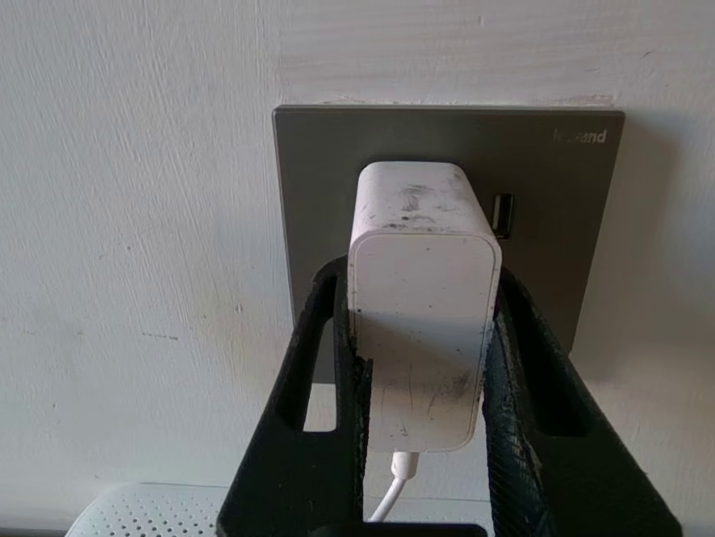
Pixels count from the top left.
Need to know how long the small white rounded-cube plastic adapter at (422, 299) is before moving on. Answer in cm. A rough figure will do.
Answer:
About 7 centimetres, I think.
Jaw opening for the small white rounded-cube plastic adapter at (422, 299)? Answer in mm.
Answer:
Best guess: 29 millimetres.
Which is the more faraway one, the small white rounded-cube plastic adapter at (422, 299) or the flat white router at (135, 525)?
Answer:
The flat white router is deeper.
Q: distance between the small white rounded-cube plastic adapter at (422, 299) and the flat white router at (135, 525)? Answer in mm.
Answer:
Looks like 166 millimetres.
